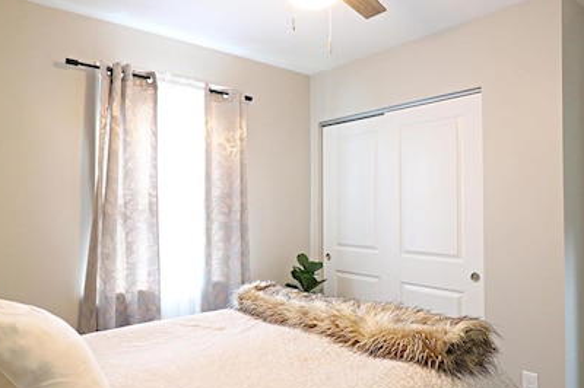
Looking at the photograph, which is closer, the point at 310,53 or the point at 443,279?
the point at 443,279

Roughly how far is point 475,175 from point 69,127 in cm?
263

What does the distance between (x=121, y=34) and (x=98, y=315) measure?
185 centimetres

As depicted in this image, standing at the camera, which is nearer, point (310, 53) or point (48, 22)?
point (48, 22)

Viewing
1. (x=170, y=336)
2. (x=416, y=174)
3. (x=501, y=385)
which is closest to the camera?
(x=501, y=385)

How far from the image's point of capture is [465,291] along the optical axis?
2.61 m

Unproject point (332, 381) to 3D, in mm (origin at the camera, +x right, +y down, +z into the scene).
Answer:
(127, 582, 1202)

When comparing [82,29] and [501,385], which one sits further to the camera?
[82,29]

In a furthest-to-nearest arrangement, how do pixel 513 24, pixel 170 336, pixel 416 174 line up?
pixel 416 174, pixel 513 24, pixel 170 336

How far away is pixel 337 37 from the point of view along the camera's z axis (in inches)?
115

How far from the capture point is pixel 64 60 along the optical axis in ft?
8.35

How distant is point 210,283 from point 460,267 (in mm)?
1780

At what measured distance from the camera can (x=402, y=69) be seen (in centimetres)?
304

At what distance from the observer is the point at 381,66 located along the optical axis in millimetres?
3182

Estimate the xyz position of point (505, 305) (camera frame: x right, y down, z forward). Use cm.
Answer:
(132, 69, 235)

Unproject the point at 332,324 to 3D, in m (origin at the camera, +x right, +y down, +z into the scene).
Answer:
(0.17, 0.54, 1.61)

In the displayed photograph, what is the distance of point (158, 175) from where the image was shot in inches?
110

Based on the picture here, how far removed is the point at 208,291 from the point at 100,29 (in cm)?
191

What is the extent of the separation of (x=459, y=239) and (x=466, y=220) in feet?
0.47

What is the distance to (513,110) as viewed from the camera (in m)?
2.38

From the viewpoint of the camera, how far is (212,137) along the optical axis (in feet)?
9.95

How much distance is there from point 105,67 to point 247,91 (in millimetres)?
1107

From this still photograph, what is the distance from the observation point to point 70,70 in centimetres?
257
